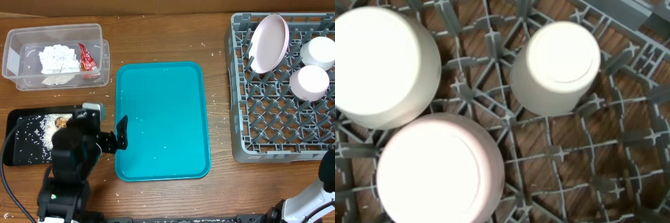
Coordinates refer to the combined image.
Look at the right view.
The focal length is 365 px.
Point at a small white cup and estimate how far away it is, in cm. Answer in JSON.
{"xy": [559, 67], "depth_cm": 27.8}
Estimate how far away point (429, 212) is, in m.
0.301
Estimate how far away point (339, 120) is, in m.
0.400
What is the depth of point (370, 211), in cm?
40.2
